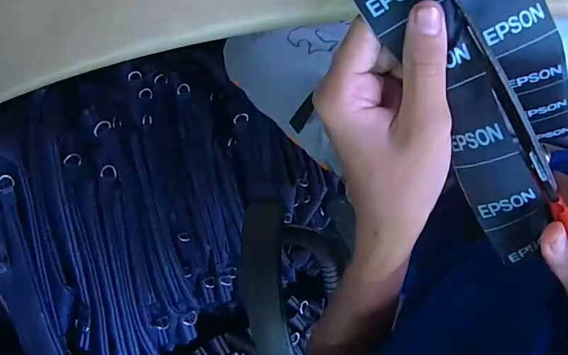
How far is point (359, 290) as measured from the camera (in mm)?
255

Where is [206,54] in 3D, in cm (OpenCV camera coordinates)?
(-14.8, -22.1, 76.1)

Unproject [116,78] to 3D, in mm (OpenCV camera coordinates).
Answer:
(-270, -153, 633)

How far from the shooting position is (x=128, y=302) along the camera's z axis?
22.26 inches

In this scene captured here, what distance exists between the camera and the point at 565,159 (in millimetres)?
372

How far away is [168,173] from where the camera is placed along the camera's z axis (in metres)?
0.661

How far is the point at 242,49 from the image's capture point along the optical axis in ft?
1.739

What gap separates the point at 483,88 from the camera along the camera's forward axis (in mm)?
177

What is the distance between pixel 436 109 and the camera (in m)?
0.183

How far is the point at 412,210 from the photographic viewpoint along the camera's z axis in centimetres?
20.4

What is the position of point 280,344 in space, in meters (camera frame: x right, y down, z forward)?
(-0.011, 0.194, 0.485)

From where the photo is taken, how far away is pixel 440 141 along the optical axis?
18.8 centimetres
